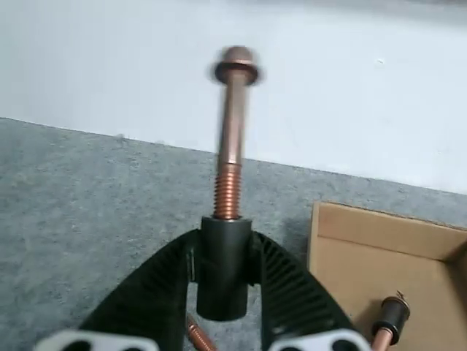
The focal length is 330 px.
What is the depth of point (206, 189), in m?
0.39
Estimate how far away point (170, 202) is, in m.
0.36
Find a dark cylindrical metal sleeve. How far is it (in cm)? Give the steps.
Pixel: (224, 239)
Edge pixels: (218, 320), (225, 220)
Apparent size = √((225 - 218)² + (320 - 220)²) = 100 px
Real size ≈ 3.4 cm
Distance = focal length · real size / apparent size = 330 · 3.4 / 100 = 11.2 cm
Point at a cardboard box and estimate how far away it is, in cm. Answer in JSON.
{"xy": [367, 255], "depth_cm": 31.7}
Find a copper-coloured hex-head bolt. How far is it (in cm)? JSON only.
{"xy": [237, 71], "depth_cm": 11.7}
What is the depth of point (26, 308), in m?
0.23
